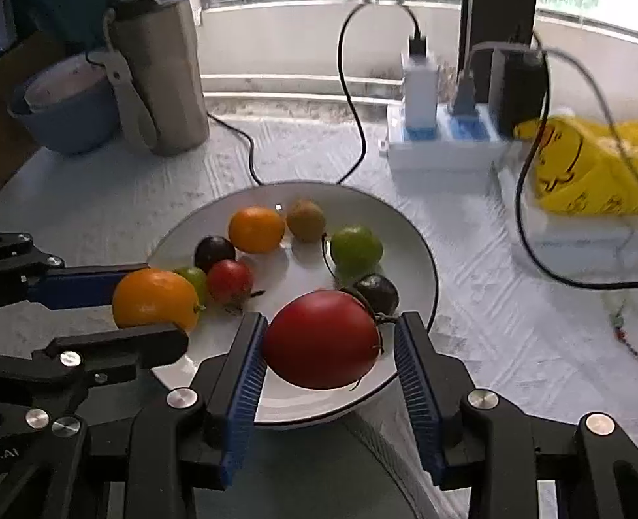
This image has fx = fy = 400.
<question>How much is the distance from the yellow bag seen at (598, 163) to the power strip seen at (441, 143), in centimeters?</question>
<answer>~13.1 centimeters.</answer>
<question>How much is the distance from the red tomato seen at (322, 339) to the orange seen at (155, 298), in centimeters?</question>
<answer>~7.7 centimeters.</answer>
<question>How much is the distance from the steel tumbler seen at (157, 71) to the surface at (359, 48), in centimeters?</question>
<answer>~156.8 centimeters.</answer>
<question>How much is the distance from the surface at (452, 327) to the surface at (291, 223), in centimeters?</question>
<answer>~12.4 centimeters.</answer>
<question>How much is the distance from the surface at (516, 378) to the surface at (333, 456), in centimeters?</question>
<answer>~10.7 centimeters.</answer>
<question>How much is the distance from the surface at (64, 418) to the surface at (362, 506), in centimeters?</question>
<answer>~14.7 centimeters.</answer>
